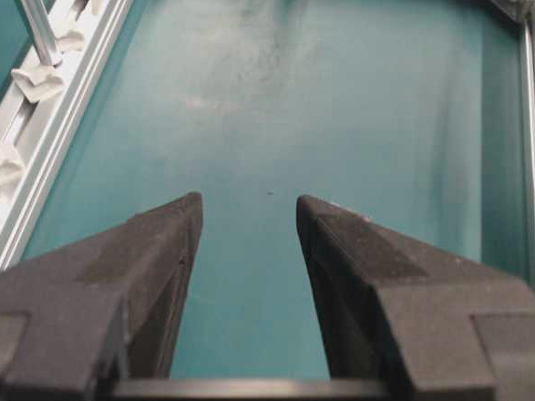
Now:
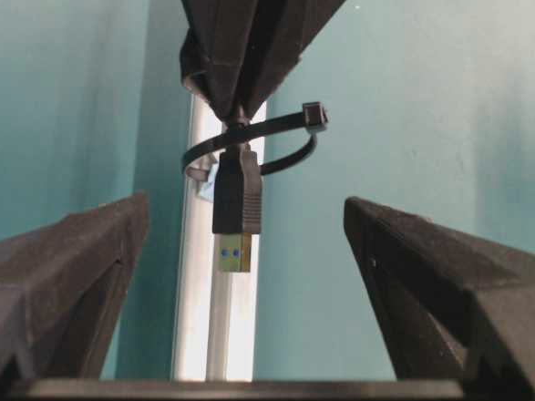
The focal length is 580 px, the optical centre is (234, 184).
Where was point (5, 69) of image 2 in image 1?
[373, 145]
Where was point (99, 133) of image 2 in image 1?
[450, 198]
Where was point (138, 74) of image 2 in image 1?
[478, 156]
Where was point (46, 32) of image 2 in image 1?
[403, 121]
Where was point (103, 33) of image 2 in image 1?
[447, 124]
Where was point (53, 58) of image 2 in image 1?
[409, 140]
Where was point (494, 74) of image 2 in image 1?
out of view
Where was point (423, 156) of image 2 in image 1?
out of view
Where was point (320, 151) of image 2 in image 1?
out of view
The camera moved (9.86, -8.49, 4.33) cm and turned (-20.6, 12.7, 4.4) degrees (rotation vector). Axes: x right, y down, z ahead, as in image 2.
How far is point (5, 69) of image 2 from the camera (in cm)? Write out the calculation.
Same point in image 1: (373, 145)
Lens distortion: small
With the camera's turn undone = (373, 145) rotated by (20.6, -12.7, -4.4) degrees = (235, -82)
Parallax in x = 235 - 5 = 230 px
Pixels from centre = 235 - 234 = 1 px
Depth = (focal length * move right - pixels from centre * move ahead) / parallax = (580 * 9.86 - 1 * 4.33) / 230 = (5718.8 - 4.33) / 230 = 5714.47 / 230 = 24.8 cm
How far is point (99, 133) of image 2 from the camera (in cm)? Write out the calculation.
Same point in image 1: (450, 198)
Lens distortion: small
With the camera's turn undone = (450, 198) rotated by (20.6, -12.7, -4.4) degrees = (312, -26)
Parallax in x = 312 - 99 = 213 px
Pixels from centre = 312 - 234 = 78 px
Depth = (focal length * move right - pixels from centre * move ahead) / parallax = (580 * 9.86 - 78 * 4.33) / 213 = (5718.8 - 337.74) / 213 = 5381.06 / 213 = 25.3 cm
